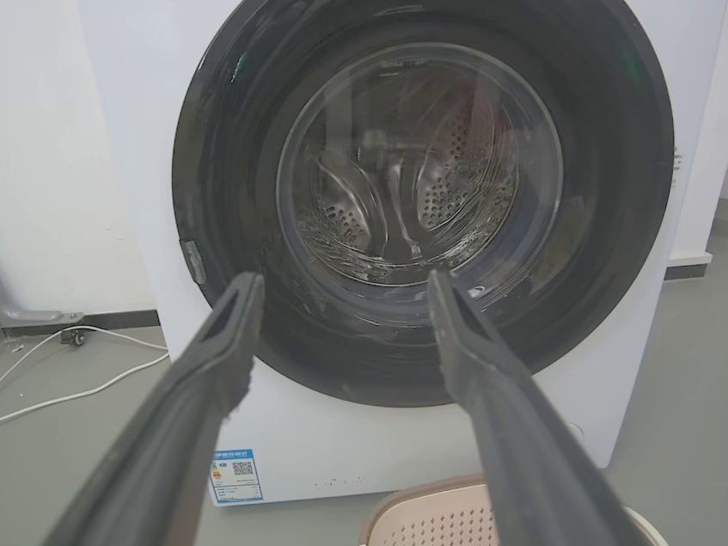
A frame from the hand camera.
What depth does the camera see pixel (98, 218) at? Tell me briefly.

The range from the camera to pixel (98, 218) is 40.1 inches.

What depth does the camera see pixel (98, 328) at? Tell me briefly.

The range from the camera to pixel (98, 328) is 44.9 inches.

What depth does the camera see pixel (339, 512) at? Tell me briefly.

The range from the camera to pixel (339, 512) is 25.9 inches.

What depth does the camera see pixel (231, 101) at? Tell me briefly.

The range from the camera to pixel (231, 101) is 14.6 inches.

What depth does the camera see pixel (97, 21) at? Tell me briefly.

The range from the camera to pixel (97, 21) is 13.9 inches.

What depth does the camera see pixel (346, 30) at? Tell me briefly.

The range from the camera to pixel (346, 30) is 14.1 inches.

